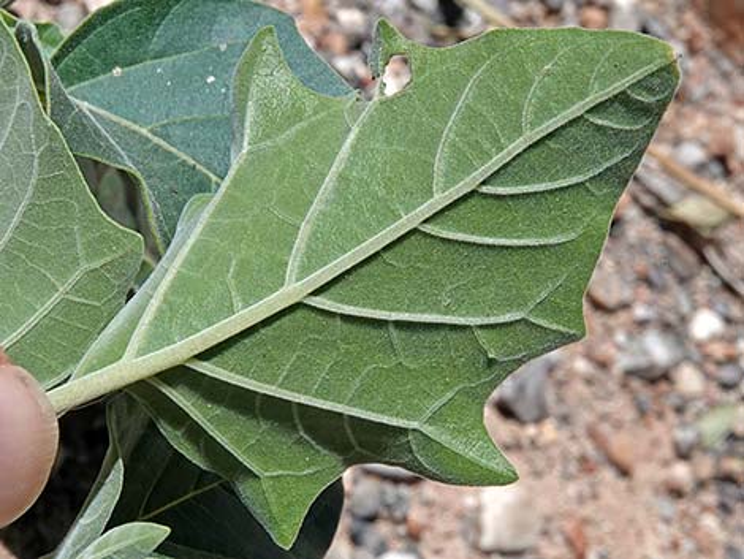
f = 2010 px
the small pebble near (507, 520) rearward offset from the large green leaf near (388, 257) - 220 mm
true distance the large green leaf near (388, 257) to the small pebble near (507, 520) - 238 mm
distance from camera to point (280, 176) - 420 mm
greater camera distance (point (499, 13), point (49, 336)) - point (499, 13)
sensor-to-point (724, 479) distance - 693 mm
